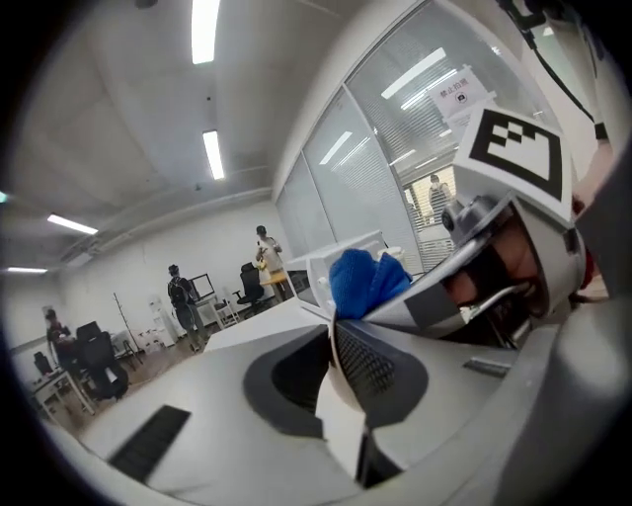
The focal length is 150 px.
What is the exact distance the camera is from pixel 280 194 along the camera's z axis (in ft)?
10.332

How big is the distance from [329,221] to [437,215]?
1.322 meters

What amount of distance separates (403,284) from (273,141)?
140.23 inches

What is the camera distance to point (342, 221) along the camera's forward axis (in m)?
1.767

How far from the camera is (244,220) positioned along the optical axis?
339.1 cm

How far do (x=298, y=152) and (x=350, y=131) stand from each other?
108.2 centimetres

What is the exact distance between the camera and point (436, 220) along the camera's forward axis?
0.899 meters

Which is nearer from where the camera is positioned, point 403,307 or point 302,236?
point 403,307

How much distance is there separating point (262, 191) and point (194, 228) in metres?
1.885

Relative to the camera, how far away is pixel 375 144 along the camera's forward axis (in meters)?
1.056

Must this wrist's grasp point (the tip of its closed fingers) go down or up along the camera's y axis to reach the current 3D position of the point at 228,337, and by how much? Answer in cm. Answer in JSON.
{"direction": "down", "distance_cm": 41.0}

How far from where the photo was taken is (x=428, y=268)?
3.478 ft

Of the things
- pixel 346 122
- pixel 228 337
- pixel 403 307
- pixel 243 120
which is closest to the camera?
pixel 403 307

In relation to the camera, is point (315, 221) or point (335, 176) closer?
point (335, 176)

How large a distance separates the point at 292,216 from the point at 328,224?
47.91 inches

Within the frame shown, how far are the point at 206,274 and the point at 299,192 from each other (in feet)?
8.160

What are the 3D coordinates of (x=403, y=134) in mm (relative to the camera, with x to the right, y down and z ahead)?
(568, -829, 854)

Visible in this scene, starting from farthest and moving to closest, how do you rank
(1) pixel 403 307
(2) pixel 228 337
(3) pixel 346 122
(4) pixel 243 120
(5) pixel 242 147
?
(5) pixel 242 147 → (4) pixel 243 120 → (3) pixel 346 122 → (2) pixel 228 337 → (1) pixel 403 307

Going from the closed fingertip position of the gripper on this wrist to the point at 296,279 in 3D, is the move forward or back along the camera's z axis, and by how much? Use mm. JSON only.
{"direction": "forward", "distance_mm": 569}

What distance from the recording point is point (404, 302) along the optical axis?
72 mm

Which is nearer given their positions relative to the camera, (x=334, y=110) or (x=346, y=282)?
(x=346, y=282)

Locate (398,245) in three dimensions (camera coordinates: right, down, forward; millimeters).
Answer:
(638, -25, 1224)

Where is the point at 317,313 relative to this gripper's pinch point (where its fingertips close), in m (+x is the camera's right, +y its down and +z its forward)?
(-0.042, 0.232, 0.507)

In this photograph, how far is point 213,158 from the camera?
1789 millimetres

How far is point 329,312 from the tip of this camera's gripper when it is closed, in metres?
0.389

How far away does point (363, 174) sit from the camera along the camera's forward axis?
1.274 m

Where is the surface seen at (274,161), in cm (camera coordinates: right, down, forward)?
(-111.9, -189.6, 287.8)
